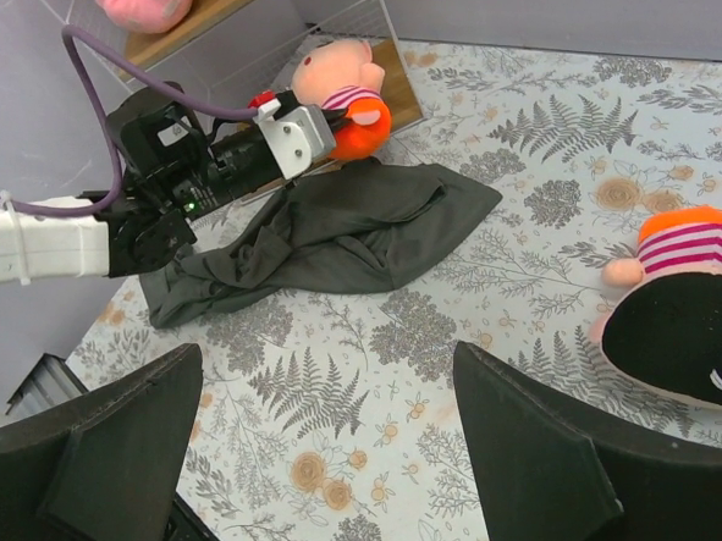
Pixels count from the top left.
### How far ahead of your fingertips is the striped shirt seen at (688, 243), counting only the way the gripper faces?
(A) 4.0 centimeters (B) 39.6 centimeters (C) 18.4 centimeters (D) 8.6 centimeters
(C) 18.4 centimeters

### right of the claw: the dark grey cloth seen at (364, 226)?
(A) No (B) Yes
(B) Yes

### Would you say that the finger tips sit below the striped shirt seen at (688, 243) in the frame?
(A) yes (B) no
(A) yes

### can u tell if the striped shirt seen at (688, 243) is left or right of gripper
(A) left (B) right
(B) right

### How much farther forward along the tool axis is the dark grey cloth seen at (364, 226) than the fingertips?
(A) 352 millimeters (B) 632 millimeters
(A) 352 millimeters

